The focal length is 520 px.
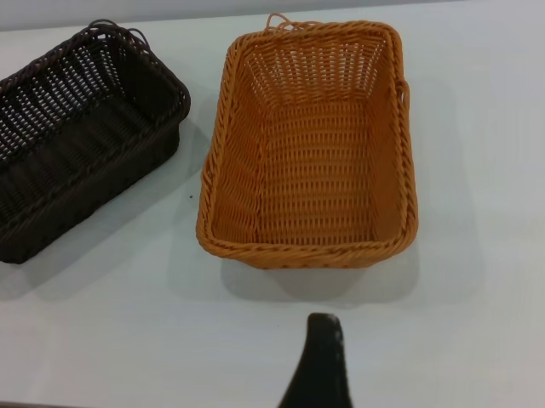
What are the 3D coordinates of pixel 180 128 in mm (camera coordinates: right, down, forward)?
(-110, -100, 649)

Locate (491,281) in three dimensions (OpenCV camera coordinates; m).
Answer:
(0.208, 0.069, 0.486)

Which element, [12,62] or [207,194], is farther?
[12,62]

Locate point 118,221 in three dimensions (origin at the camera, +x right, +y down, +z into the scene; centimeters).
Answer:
(-16.8, 1.5, 58.7)

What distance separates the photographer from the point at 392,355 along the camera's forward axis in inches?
18.29

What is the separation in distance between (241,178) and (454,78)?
29.1cm

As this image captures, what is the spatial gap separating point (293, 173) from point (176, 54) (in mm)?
276

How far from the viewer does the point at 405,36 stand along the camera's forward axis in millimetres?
673

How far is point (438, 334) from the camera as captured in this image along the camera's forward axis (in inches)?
18.44

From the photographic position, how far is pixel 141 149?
1.786 ft

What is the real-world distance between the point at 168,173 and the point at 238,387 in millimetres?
265

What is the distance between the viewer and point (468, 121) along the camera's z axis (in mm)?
587

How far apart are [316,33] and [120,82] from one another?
0.268 m

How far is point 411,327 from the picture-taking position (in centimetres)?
47.5

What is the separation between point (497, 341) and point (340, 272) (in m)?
0.151

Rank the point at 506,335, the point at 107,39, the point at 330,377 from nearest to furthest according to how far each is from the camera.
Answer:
1. the point at 330,377
2. the point at 506,335
3. the point at 107,39

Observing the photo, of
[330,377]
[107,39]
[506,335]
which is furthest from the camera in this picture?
[107,39]

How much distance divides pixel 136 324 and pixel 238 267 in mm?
114

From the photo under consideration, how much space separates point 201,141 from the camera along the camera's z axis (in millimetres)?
632

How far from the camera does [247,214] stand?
54.2 centimetres

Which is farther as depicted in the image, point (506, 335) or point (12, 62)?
point (12, 62)

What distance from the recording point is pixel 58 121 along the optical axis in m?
0.668
